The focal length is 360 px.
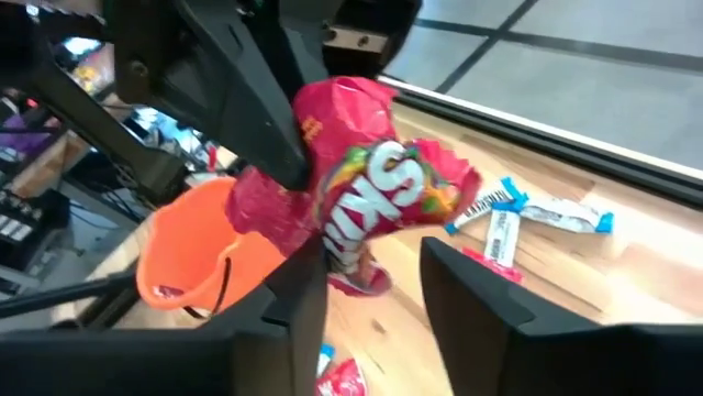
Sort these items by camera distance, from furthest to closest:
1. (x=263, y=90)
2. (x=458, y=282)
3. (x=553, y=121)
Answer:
(x=553, y=121)
(x=263, y=90)
(x=458, y=282)

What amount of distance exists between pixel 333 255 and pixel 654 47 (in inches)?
74.49

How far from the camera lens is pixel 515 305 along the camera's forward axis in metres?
0.07

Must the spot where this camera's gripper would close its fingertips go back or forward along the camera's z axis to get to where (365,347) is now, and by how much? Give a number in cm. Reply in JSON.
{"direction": "forward", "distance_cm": 28.0}

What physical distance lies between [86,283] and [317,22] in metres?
0.62

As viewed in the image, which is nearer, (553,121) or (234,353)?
(234,353)

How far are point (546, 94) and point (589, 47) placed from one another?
0.31 m

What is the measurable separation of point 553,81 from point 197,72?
1763 millimetres

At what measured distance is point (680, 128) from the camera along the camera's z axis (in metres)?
1.19

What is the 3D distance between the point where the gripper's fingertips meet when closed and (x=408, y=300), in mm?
308

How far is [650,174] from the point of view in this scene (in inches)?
13.60

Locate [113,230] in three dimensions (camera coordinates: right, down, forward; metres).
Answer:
(-1.482, 0.212, 2.229)

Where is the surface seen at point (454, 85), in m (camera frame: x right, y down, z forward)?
(0.530, -0.565, 1.819)

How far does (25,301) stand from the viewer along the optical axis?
51.2cm

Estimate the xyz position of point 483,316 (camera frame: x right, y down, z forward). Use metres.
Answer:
(0.025, 0.022, 0.067)

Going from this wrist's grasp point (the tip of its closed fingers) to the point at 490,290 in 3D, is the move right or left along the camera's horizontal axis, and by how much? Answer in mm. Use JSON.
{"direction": "right", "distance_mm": 17}

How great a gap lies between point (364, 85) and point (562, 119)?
158.1cm

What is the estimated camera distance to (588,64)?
59.57 inches

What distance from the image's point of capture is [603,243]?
0.34 meters

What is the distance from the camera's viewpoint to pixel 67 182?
4.651 feet

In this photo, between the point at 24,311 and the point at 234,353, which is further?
the point at 24,311

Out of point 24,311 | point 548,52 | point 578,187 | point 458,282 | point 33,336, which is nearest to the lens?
point 33,336

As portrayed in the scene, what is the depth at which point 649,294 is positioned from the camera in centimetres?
30.2

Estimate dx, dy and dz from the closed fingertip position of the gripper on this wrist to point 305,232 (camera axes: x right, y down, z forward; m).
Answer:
(-0.025, -0.007, 0.007)

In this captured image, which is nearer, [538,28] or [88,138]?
[88,138]

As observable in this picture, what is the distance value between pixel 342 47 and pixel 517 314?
16.1 centimetres

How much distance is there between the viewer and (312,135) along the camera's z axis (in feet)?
0.33
